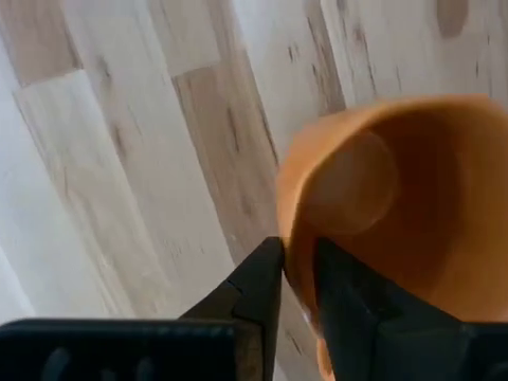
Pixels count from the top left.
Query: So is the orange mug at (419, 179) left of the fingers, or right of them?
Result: right
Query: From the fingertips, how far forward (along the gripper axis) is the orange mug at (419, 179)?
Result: 5.5 cm
